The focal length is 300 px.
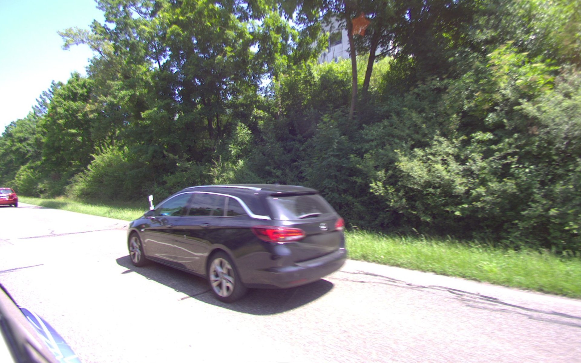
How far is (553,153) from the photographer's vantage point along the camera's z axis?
641cm

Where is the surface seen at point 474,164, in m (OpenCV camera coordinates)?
(4.38, -0.37, 7.02)

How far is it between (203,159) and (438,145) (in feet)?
57.8

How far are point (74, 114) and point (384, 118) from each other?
36198mm

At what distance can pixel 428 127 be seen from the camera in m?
8.71

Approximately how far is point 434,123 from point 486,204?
3060mm

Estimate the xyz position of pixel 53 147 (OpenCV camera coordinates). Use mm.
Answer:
(-33814, -4687, 43854)

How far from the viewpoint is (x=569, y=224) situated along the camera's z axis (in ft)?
18.7

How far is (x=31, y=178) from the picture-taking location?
1901 inches

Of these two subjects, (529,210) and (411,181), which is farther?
(411,181)

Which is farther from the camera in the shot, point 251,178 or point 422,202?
point 251,178

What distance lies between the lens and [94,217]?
15842 millimetres

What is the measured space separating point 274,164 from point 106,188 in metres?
22.5

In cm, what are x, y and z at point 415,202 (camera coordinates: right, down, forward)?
(364, 60, 852)

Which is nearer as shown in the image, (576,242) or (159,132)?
(576,242)

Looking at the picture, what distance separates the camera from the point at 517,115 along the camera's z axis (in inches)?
308

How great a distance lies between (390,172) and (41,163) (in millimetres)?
64304

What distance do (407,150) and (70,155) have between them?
140 ft

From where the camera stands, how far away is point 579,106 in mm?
5921

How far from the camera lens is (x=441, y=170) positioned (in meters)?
7.07

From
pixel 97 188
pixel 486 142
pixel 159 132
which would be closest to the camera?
pixel 486 142

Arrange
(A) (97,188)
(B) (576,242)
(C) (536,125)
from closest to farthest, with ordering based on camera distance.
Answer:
(B) (576,242) < (C) (536,125) < (A) (97,188)

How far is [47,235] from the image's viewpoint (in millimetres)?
10401
